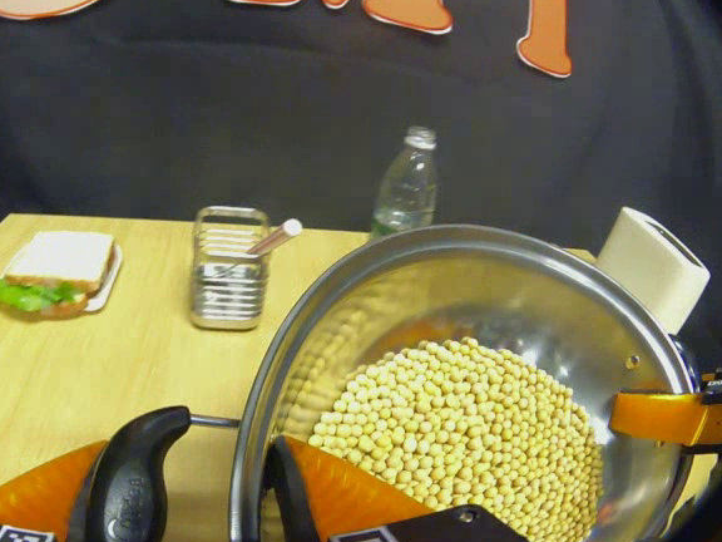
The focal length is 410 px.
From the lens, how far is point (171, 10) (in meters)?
0.39

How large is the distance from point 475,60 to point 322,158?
0.32 meters

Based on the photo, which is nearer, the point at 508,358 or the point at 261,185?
the point at 508,358

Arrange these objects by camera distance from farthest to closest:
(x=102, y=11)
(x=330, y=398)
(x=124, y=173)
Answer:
(x=124, y=173) > (x=102, y=11) > (x=330, y=398)

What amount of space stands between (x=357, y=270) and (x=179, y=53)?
0.48 metres

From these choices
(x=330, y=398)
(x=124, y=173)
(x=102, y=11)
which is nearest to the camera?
(x=330, y=398)

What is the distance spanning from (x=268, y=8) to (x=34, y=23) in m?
0.34

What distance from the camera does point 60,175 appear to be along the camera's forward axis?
1.572 ft

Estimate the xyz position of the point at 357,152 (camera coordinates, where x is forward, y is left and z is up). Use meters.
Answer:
(0.617, -0.005, 0.211)

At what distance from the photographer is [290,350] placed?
13.8 cm

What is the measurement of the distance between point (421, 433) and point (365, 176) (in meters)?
0.54

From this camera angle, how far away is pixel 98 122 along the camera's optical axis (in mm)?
450

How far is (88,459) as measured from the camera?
0.09 meters

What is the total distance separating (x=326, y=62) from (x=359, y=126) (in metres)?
0.12

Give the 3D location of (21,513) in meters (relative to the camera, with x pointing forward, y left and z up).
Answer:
(0.052, 0.069, -0.071)

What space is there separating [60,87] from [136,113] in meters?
0.13

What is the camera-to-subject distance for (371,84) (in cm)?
54.6

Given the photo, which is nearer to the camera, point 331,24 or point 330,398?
point 330,398

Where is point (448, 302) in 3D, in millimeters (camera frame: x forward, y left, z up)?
(229, -52, -21)

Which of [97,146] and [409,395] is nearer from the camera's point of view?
[409,395]

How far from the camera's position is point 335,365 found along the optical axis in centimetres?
18.8

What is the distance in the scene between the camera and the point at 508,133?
0.65 metres

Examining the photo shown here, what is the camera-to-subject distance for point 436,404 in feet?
0.65
